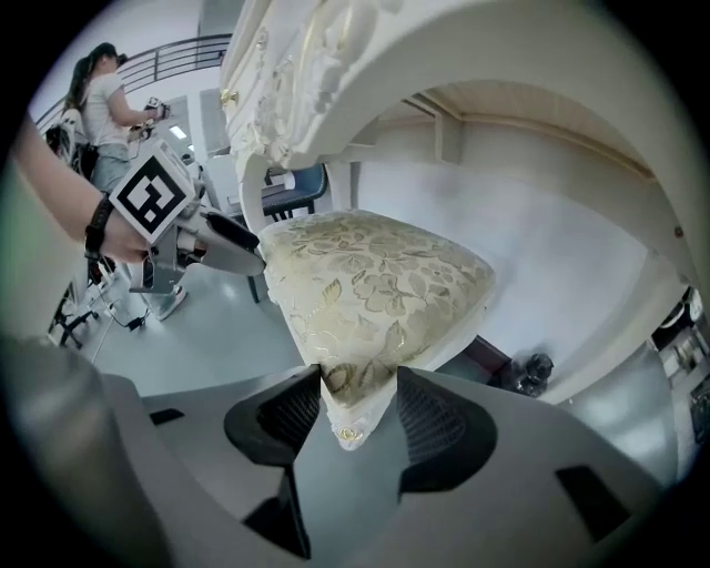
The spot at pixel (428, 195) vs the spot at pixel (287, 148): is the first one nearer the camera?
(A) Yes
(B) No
B
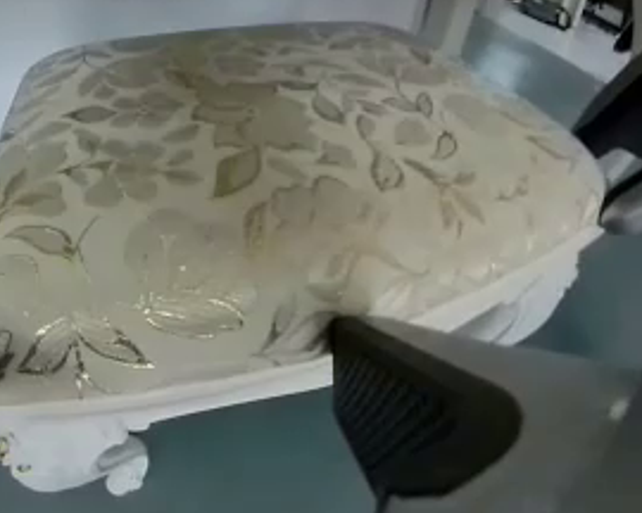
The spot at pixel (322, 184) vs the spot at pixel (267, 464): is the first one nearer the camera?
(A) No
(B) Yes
B
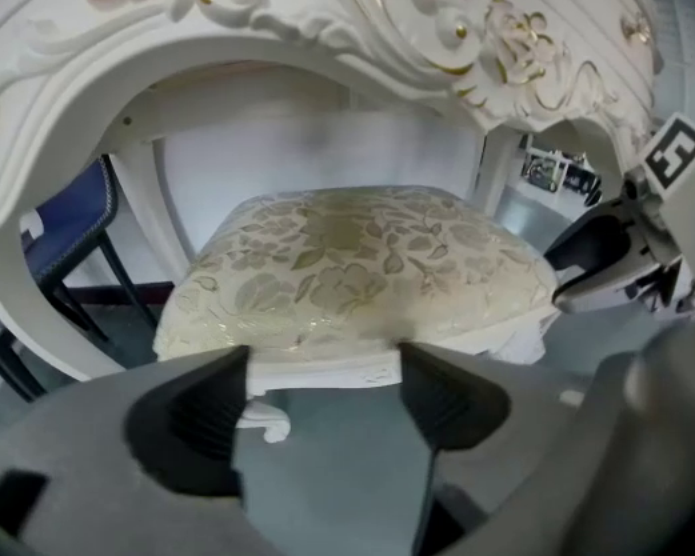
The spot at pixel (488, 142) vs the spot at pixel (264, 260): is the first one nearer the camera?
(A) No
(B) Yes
A
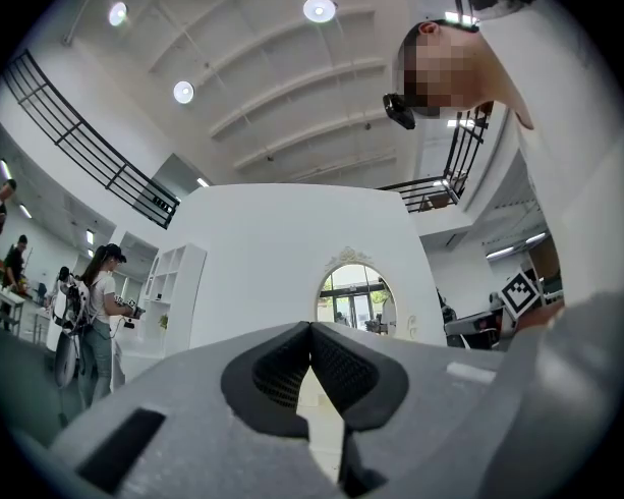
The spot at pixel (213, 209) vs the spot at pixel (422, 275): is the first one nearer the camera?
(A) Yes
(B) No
B
